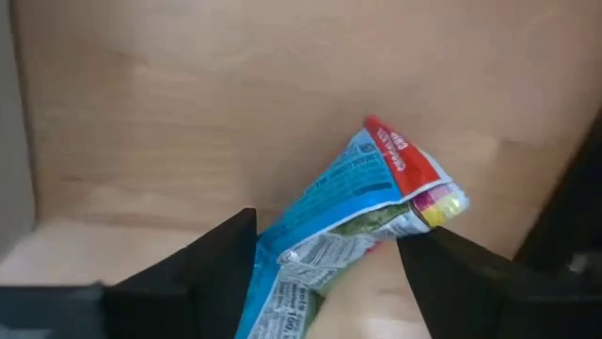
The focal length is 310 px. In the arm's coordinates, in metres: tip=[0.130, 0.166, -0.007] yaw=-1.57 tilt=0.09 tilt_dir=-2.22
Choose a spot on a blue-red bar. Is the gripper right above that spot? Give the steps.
Blue-red bar: at (353, 221)
Where the gripper would land: (330, 221)
Offset right in the image ≈ 0.004 m
Offset up in the image ≈ 0.012 m
Image right, in the arm's axes = (cos(yaw), sin(yaw)) = (cos(-1.57), sin(-1.57)) = (0.001, -1.000)
Image up, in the arm's axes = (-sin(yaw), cos(yaw)) = (1.000, 0.001)
Move = offset right × image right + offset up × image up = 0.004 × (0.001, -1.000) + 0.012 × (1.000, 0.001) = (0.012, -0.004) m
New position = tip + move = (0.130, 0.166) + (0.012, -0.004) = (0.142, 0.162) m
Distance to move = √(0.012² + (-0.004)²) = 0.013 m
Lined up (within 0.02 m)? 0.013 < 0.02, so yes
